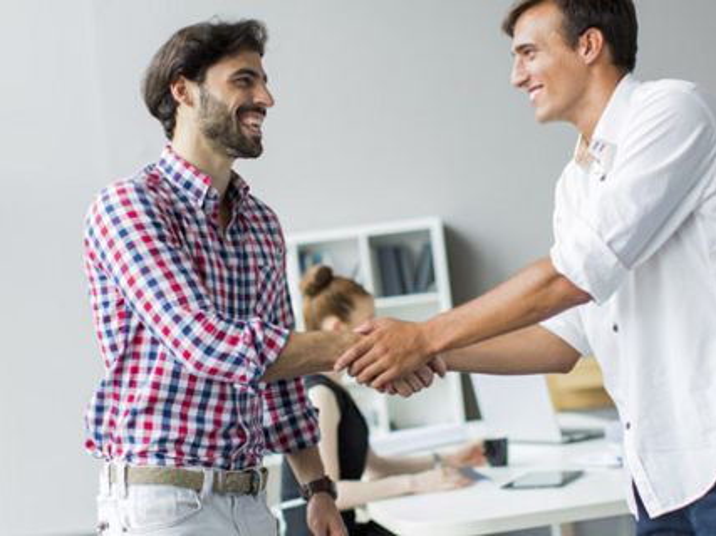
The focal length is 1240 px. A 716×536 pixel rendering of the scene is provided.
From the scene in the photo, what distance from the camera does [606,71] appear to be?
2.34 m

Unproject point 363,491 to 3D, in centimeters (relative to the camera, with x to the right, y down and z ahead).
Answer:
(1, 62, 343)

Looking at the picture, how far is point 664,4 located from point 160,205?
4580 millimetres

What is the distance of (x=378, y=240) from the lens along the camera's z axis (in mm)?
5893

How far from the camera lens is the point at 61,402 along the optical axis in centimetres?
604

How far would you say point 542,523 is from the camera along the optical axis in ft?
10.1

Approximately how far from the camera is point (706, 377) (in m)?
2.00

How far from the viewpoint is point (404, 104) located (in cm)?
610

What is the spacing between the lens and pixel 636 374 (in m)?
2.05

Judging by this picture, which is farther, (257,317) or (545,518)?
(545,518)

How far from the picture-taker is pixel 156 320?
2.05 m

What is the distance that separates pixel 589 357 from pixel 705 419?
3.80 meters

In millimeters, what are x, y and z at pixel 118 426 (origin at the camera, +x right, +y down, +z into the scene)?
(-402, 266, 2073)

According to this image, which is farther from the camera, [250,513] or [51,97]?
[51,97]

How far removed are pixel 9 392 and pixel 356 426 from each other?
9.56 feet

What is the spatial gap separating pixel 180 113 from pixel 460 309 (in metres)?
0.67

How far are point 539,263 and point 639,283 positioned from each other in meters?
0.18

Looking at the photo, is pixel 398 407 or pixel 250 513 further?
pixel 398 407

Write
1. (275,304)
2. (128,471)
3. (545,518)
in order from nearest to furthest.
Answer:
(128,471) < (275,304) < (545,518)

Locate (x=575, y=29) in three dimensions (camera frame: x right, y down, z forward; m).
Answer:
(0.41, -0.45, 2.34)

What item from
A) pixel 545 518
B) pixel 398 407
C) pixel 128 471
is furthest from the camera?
pixel 398 407

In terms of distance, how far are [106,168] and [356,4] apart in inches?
57.7

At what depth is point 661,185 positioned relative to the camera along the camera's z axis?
202 centimetres
